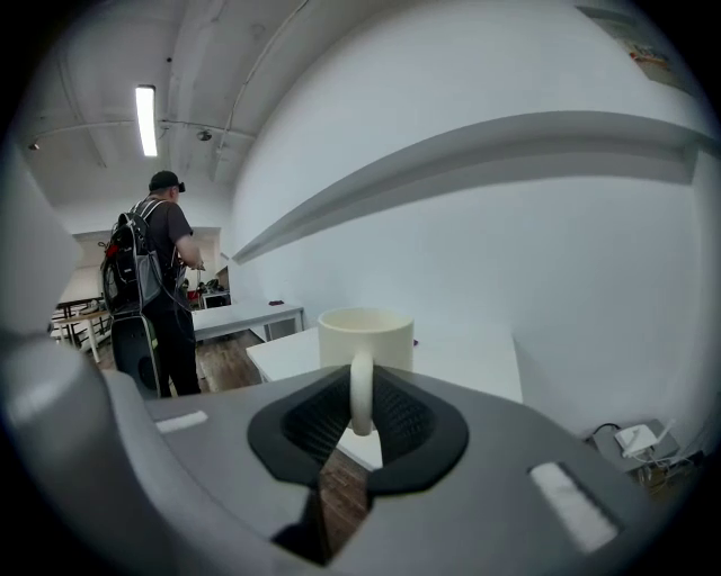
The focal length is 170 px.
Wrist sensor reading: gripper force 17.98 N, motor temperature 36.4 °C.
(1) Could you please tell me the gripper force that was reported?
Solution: The reported gripper force is 17.98 N.
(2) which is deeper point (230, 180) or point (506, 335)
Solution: Point (230, 180)
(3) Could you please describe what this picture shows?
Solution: A fisheye view shows a gripper with black fingertips around the handle of a cream mug, in a white-walled room with white tables and a person wearing a cap and a backpack standing to the left.
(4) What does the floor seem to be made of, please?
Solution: It seems to be made of wood or a wood-look material.
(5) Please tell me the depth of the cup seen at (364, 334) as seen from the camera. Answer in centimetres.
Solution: 11.0 cm
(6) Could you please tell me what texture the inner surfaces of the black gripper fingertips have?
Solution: They have a ridged, bumpy texture.
